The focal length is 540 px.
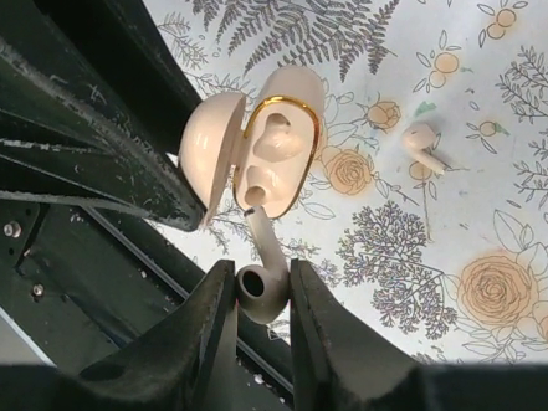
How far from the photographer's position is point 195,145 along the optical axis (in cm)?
15.7

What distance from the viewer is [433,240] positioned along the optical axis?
30.8cm

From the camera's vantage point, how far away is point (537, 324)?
0.288 metres

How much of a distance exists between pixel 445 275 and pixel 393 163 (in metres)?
0.070

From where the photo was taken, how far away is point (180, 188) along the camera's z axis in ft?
0.538

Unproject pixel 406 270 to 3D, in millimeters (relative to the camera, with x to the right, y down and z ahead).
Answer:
(77, 38, 316)

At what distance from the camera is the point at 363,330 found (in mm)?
94

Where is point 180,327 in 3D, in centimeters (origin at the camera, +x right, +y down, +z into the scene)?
(-1.7, 2.2, 9.5)

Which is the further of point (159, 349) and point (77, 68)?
point (77, 68)

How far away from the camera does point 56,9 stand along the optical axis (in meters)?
0.158

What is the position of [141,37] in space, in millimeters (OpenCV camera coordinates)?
(-40, -51, 161)

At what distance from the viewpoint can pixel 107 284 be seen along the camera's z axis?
41.3cm

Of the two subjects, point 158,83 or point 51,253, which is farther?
point 51,253

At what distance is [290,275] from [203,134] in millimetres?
48

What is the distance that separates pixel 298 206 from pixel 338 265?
0.145 feet

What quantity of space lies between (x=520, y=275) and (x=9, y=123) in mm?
257

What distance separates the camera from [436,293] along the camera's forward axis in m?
0.309

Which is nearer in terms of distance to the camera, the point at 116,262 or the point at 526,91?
the point at 526,91

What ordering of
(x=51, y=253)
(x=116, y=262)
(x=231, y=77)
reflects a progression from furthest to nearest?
1. (x=51, y=253)
2. (x=116, y=262)
3. (x=231, y=77)

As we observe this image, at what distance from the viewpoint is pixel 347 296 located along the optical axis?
0.332 meters

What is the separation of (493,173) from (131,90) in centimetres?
20.5

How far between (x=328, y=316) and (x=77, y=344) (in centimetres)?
37.6

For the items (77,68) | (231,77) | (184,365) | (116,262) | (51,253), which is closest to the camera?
(184,365)
